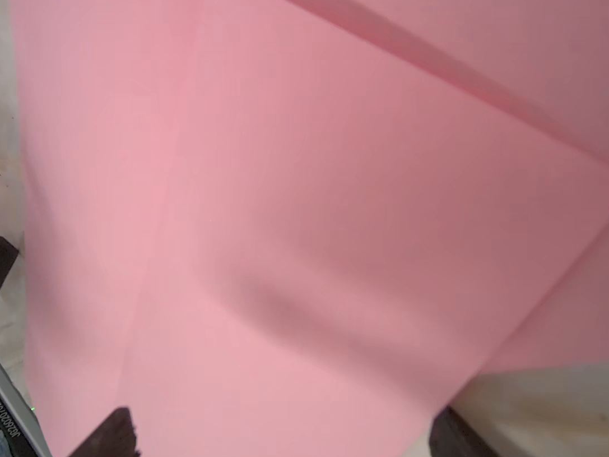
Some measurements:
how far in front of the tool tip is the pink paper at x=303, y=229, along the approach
About 2.8 centimeters
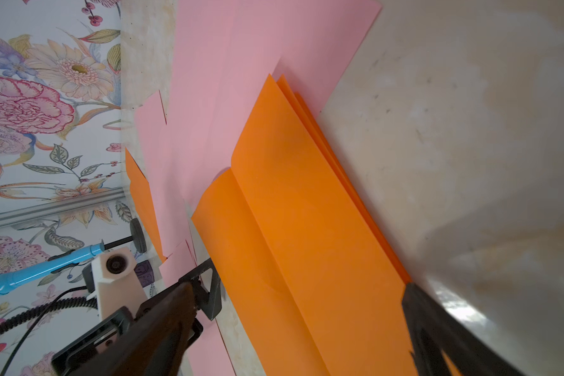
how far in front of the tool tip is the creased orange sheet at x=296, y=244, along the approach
About 5.2 centimeters
